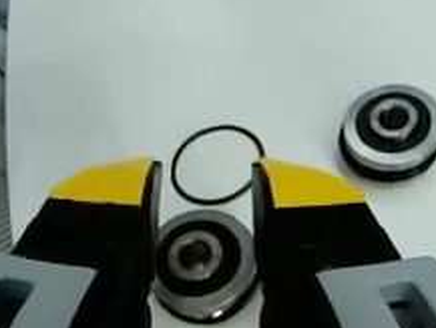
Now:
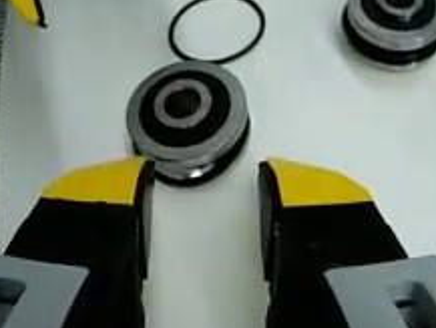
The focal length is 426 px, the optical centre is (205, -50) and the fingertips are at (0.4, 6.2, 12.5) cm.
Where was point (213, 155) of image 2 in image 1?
[228, 303]
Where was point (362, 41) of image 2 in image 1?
[361, 166]
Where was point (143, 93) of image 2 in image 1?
[155, 245]
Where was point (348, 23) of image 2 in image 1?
[346, 150]
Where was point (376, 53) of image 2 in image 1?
[376, 175]
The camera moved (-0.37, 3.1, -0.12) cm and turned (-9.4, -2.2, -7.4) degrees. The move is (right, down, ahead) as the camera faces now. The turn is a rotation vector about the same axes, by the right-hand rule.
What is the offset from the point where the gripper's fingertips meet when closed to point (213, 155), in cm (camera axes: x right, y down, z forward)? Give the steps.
In image 1: (228, 303)
Lens distortion: too large to triangulate
Depth by eye ≈ 12.1 cm
Right of the camera ≈ 0.2 cm
Down from the camera ≈ 6.3 cm
From the fingertips = (right, down, depth) - fingertips = (0.2, 6.3, 12.1) - (0.4, 6.2, 12.5) = (-0.2, 0.1, -0.4) cm
Between the fingers? yes
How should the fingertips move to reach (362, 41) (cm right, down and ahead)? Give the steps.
In image 1: (361, 166)
Lens distortion: too large to triangulate
Depth by eye ≈ 15.0 cm
Right of the camera ≈ 5.9 cm
Down from the camera ≈ 3.4 cm
From the fingertips = (right, down, depth) - fingertips = (5.9, 3.4, 15.0) - (0.4, 6.2, 12.5) = (5.5, -2.8, 2.5) cm
Between the fingers? no
